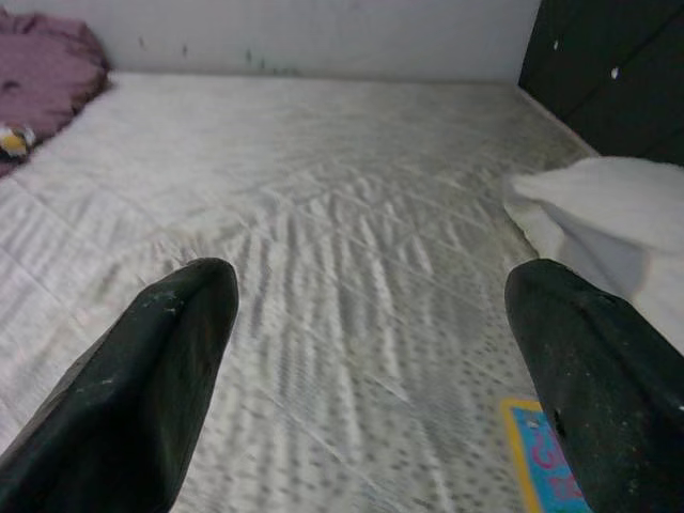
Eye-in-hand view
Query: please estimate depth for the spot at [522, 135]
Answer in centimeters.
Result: 107.3 centimeters.
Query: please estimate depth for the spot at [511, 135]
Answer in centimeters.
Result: 107.0 centimeters.
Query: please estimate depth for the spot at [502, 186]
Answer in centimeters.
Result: 87.4 centimeters.
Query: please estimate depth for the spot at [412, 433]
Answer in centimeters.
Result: 45.4 centimeters.
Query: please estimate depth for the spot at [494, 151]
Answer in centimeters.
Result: 99.4 centimeters.
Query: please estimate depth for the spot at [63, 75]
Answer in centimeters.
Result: 108.0 centimeters.
